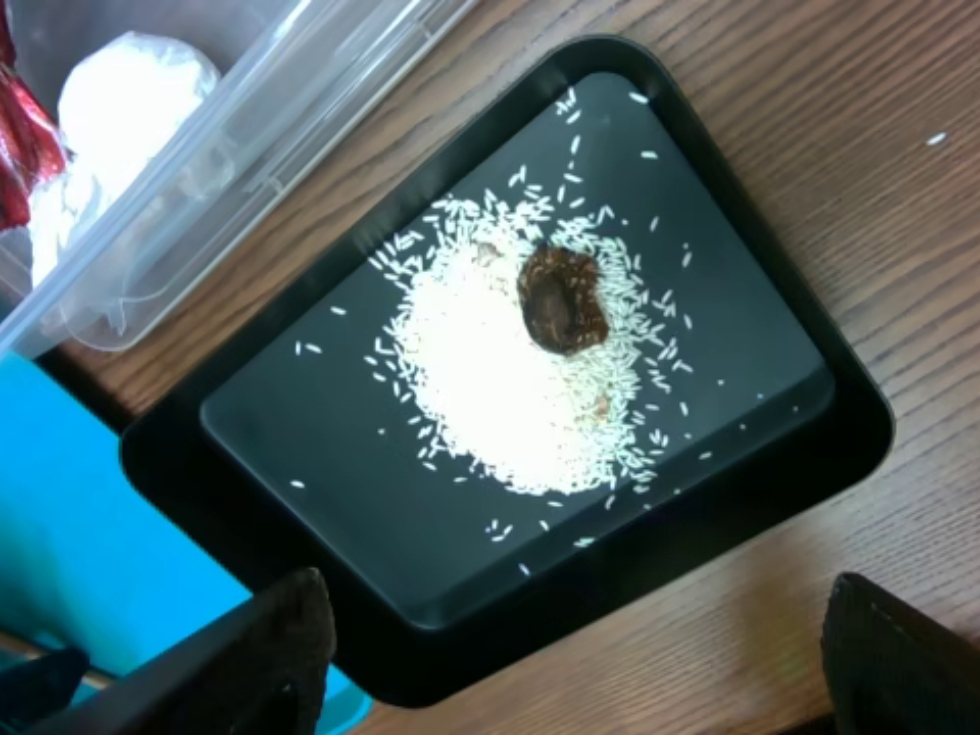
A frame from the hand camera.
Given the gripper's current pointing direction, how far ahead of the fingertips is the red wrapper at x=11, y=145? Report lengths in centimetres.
about 17.1 cm

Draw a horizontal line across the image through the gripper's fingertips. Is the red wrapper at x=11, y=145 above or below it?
above

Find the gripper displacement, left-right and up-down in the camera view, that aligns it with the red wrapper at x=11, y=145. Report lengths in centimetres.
20.1 cm left; 4.5 cm up

